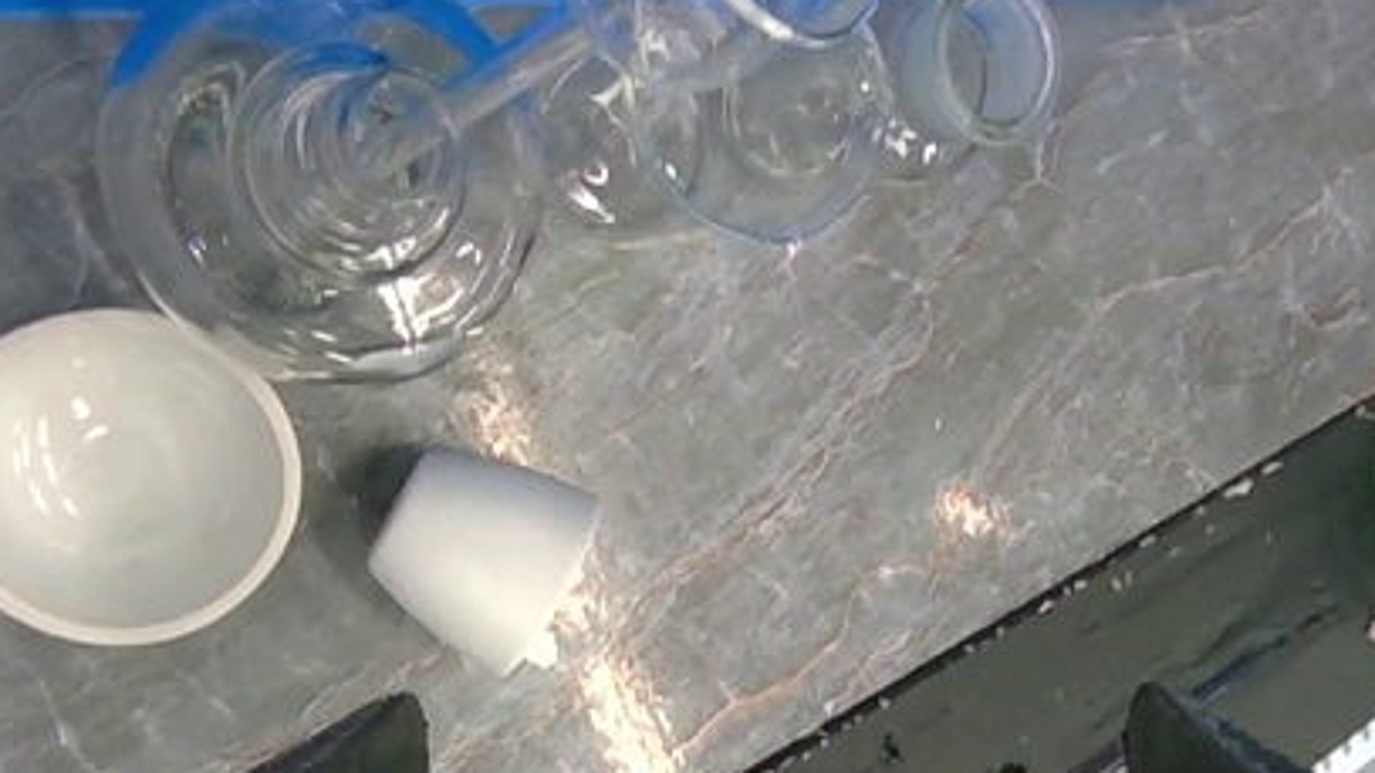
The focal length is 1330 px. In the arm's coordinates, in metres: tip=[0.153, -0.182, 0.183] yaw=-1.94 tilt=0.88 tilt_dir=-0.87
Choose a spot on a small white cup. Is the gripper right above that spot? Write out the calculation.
Small white cup: at (481, 545)
Going straight down, the gripper lands at: (439, 566)
Error right in the image ≈ 0.008 m
Error up in the image ≈ 0.003 m
Image right, in the arm's axes = (cos(yaw), sin(yaw)) = (cos(-1.94), sin(-1.94)) = (-0.361, -0.933)
Image up, in the arm's axes = (-sin(yaw), cos(yaw)) = (0.933, -0.361)
Move = error right · image right + error up · image up = 0.008 · (-0.361, -0.933) + 0.003 · (0.933, -0.361) = (0.000, -0.009) m
Goal = tip + move = (0.153, -0.182) + (0.000, -0.009) = (0.153, -0.191) m
Distance to move = √(0.000² + (-0.009)²) = 0.009 m
Lined up (within 0.02 m)? 0.009 < 0.02, so yes
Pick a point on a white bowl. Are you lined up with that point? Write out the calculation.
White bowl: at (106, 470)
Going straight down, the gripper lands at: (439, 566)
Error right in the image ≈ -0.060 m
Error up in the image ≈ 0.021 m
Image right, in the arm's axes = (cos(yaw), sin(yaw)) = (cos(-1.94), sin(-1.94)) = (-0.361, -0.933)
Image up, in the arm's axes = (-sin(yaw), cos(yaw)) = (0.933, -0.361)
Move = error right · image right + error up · image up = -0.060 · (-0.361, -0.933) + 0.021 · (0.933, -0.361) = (0.041, 0.048) m
Goal = tip + move = (0.153, -0.182) + (0.041, 0.048) = (0.194, -0.134) m
Distance to move = √(0.041² + 0.048²) = 0.063 m
Lined up (within 0.02 m)? 0.063 ≥ 0.02, so no
